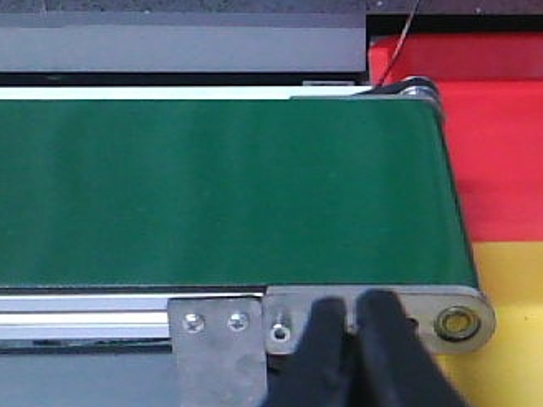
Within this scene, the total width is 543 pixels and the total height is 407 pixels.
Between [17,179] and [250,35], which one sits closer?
[17,179]

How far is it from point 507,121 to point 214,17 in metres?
0.214

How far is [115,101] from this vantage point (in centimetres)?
42.0

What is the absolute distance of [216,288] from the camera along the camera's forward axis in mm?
293

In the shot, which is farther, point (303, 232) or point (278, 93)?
point (278, 93)

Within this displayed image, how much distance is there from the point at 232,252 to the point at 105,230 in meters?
0.053

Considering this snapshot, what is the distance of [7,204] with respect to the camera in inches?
13.58

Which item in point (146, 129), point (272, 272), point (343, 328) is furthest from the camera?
point (146, 129)

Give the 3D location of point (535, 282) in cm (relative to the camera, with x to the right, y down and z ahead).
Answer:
(12.2, 3.6, 37.1)

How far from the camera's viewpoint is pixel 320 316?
104mm

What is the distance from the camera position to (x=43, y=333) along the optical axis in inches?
11.90

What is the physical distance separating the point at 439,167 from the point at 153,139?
133 millimetres

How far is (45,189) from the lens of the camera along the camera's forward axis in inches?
13.92

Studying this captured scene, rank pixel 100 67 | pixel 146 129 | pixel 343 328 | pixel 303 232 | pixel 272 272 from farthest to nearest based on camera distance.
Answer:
pixel 100 67
pixel 146 129
pixel 303 232
pixel 272 272
pixel 343 328

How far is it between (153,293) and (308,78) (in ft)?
1.112

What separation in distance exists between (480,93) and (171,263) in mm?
332

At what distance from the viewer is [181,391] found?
0.315m

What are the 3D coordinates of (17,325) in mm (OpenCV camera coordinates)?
(-88, 42, 301)

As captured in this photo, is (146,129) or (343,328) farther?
(146,129)

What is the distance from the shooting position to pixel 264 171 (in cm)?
35.8

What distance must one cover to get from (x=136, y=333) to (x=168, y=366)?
5.1 centimetres

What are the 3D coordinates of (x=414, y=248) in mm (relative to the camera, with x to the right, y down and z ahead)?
(54, 17, 305)

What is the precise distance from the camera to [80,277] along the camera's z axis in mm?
301
